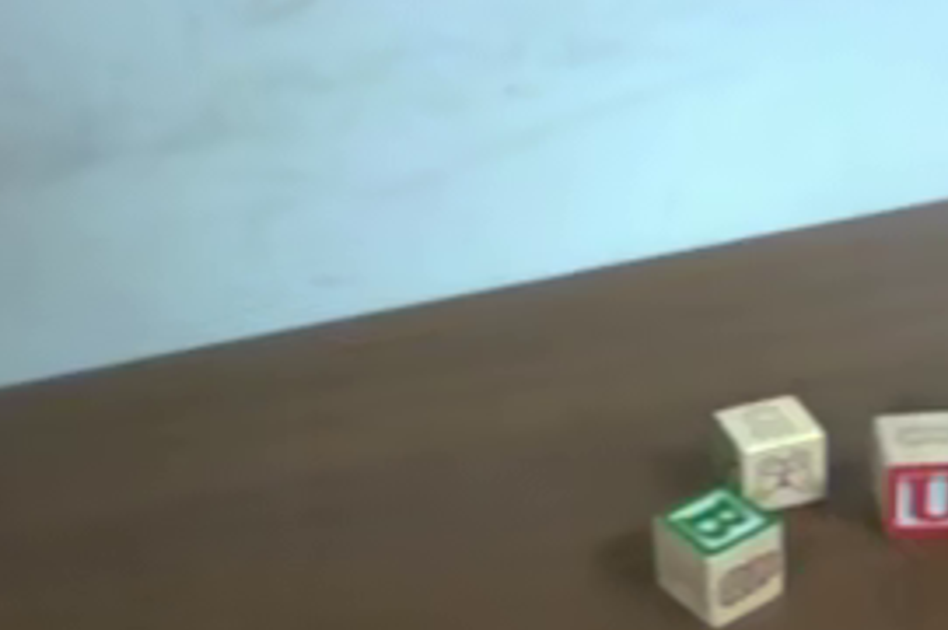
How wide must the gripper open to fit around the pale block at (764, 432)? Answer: 0.035 meters
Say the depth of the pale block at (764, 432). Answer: 0.413 meters
